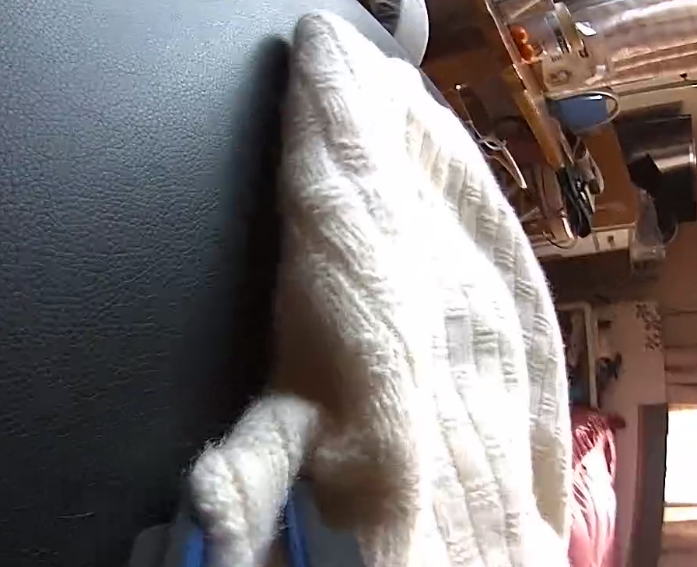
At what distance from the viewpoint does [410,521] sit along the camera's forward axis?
0.120 m

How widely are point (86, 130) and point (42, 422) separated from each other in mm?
79

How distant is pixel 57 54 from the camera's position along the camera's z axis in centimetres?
10.8

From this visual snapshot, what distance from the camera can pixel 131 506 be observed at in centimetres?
10.5

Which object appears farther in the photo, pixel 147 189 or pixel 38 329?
pixel 147 189

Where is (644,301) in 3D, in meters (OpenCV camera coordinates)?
(1.591, 0.021, 2.205)

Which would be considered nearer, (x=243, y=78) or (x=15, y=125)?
(x=15, y=125)

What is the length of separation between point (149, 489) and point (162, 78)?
0.129 meters

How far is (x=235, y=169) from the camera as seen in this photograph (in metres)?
0.162

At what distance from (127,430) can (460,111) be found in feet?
3.259

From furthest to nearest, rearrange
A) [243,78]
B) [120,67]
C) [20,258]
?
1. [243,78]
2. [120,67]
3. [20,258]

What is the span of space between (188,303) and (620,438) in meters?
2.637

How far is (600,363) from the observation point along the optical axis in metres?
2.256

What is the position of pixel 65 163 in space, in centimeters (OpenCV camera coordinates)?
(-7.1, -3.4, 10.7)

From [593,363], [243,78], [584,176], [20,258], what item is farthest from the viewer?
[593,363]

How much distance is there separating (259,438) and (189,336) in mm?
38

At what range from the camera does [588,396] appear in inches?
86.68

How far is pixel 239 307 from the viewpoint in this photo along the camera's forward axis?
0.151 m

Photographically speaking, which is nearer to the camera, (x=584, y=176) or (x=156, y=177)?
(x=156, y=177)

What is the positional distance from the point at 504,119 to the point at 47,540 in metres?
1.277

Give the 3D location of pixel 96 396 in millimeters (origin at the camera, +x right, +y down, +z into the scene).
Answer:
(-62, 27, 104)

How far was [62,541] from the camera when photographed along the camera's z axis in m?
0.087

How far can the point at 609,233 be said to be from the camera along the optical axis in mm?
1741
